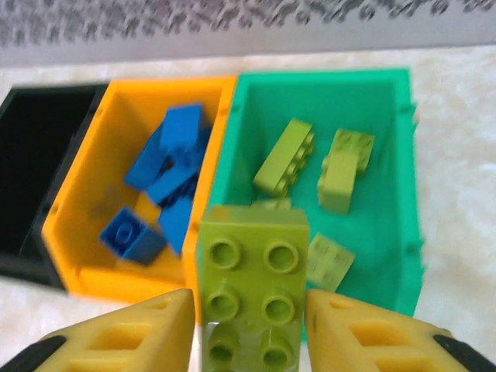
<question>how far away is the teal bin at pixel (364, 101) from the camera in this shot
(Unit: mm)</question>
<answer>approx. 215 millimeters</answer>
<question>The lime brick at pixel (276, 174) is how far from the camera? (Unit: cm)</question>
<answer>approx. 23.9 centimeters</answer>
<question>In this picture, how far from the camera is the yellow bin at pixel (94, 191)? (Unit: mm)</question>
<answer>approx. 249 millimeters</answer>
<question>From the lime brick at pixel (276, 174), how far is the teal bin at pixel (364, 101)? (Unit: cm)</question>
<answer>approx. 8.3 centimeters</answer>
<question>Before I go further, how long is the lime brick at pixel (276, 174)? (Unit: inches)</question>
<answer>approx. 2.6 inches</answer>
